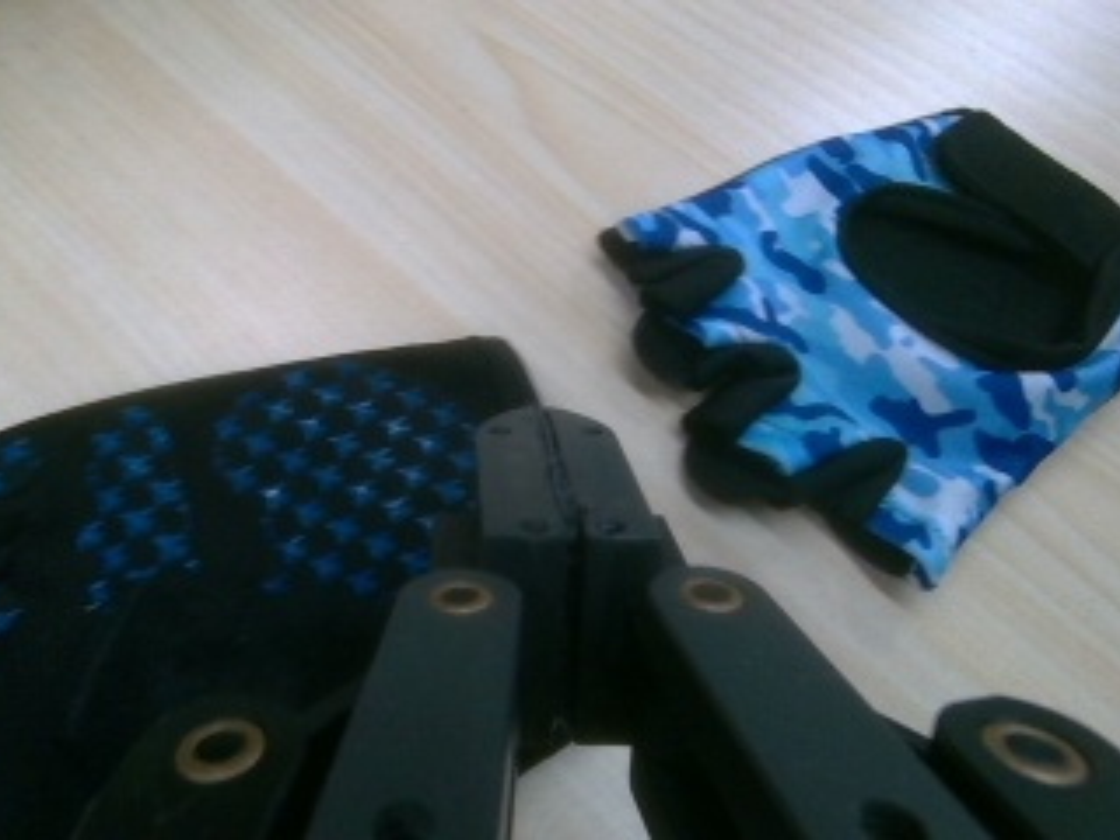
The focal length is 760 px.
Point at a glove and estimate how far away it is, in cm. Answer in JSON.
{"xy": [908, 299], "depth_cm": 15.6}
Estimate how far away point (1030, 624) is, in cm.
13.8
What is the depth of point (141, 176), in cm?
16.8
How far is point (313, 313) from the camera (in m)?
0.155
